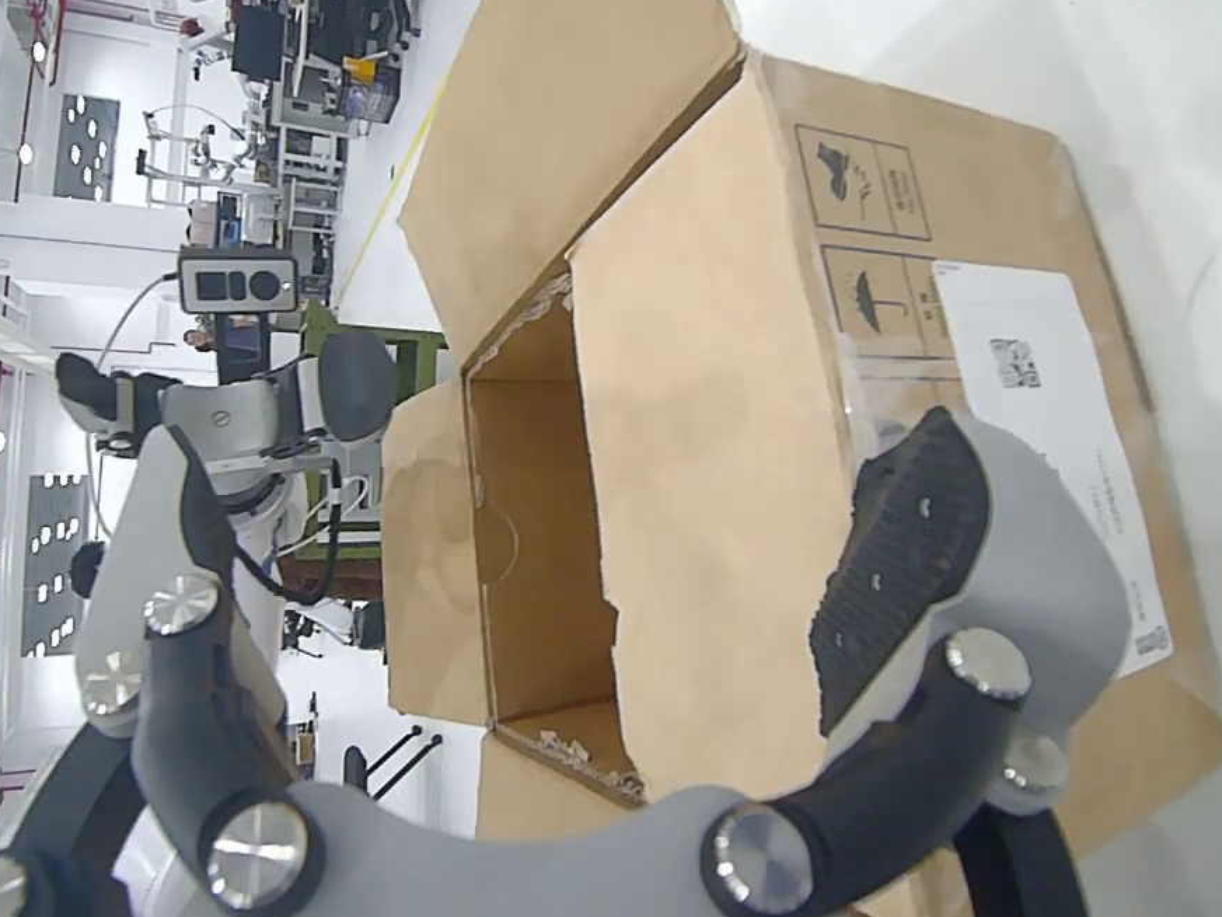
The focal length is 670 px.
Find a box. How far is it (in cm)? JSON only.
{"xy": [705, 269], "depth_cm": 20.8}
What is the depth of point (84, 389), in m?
0.28
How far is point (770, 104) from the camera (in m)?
0.18
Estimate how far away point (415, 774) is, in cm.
345.8
